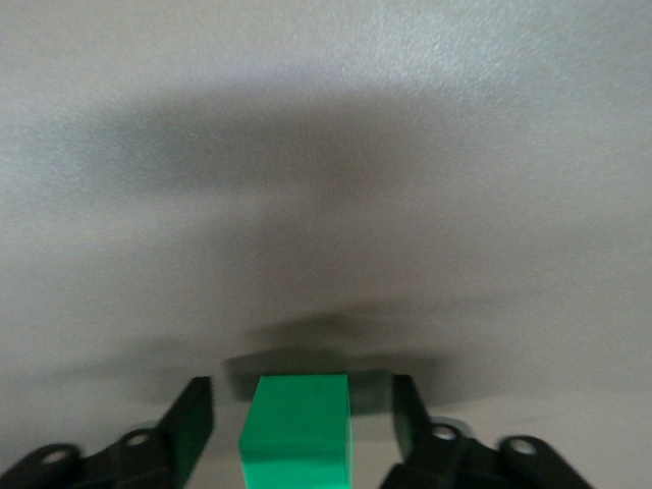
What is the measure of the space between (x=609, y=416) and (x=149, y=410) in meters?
0.19

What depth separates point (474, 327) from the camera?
0.486 feet

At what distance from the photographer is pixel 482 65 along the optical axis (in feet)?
0.39

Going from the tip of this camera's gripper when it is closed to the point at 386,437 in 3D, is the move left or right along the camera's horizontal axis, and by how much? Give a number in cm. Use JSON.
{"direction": "right", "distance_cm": 3.6}

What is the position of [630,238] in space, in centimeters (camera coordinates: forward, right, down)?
(13.3, 10.3, -0.2)

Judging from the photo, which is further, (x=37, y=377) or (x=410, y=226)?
(x=37, y=377)

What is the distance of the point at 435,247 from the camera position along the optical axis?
0.14 meters

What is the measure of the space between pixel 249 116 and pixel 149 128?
3.4 cm

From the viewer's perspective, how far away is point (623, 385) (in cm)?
15.3

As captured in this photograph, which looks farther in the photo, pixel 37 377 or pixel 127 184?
pixel 37 377

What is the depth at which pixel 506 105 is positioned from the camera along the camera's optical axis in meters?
0.12

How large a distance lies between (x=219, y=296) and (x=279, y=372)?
0.04m

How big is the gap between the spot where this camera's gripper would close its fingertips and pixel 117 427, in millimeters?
89

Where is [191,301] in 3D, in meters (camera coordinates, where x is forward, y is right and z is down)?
(0.152, -0.053, 0.021)

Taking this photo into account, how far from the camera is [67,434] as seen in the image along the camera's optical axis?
0.18m

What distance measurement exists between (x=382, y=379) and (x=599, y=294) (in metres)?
0.09

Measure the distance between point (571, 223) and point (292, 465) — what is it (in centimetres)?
12.3

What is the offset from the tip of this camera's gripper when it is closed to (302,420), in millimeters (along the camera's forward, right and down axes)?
(-26, 2, 1)

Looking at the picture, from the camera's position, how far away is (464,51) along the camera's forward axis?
116 mm

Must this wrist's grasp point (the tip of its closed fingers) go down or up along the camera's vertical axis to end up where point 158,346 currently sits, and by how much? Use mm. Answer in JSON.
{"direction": "up", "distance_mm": 19}

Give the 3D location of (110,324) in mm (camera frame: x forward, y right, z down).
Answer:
(158, -88, 32)

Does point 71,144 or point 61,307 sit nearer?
point 71,144

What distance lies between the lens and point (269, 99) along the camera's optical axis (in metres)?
0.12

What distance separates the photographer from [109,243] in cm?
14.6

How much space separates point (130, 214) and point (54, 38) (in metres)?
0.06
